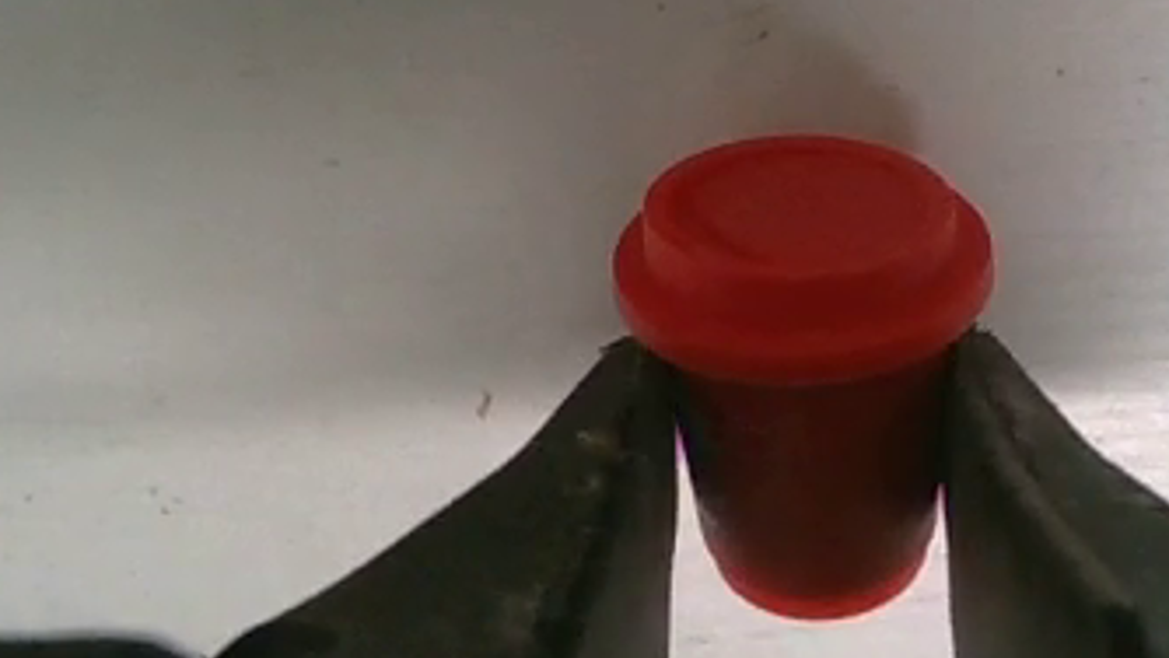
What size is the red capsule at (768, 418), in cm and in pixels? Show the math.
True span ≈ 4.6 cm
Edge pixels: (729, 583), (835, 137)
Span in the image = √((835 − 729)² + (583 − 137)²) = 458 px
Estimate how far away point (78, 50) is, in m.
0.15
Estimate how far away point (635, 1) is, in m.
0.14
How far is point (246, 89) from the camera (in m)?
0.15
